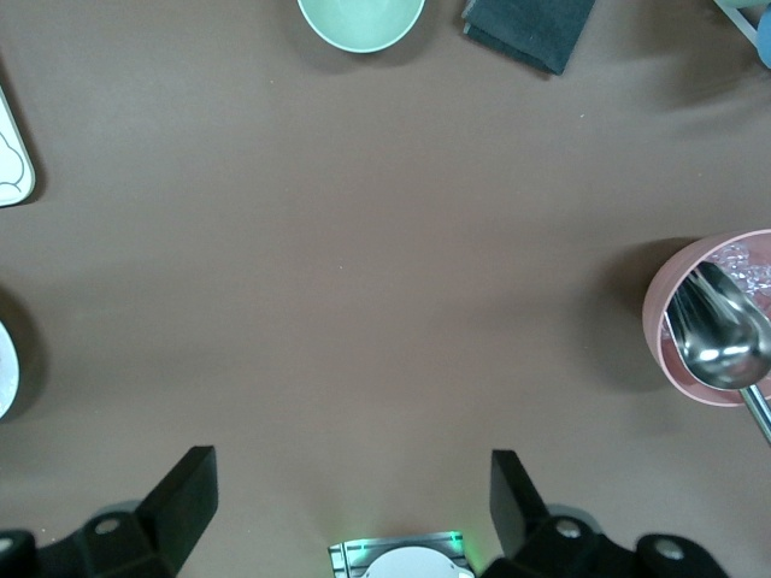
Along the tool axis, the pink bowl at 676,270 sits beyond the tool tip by 31.6 centimetres.
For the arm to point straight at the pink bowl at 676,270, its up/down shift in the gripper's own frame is 4.4 centimetres up.
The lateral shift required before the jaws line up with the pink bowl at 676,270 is 31.0 centimetres right.
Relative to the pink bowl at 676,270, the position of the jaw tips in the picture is lower.
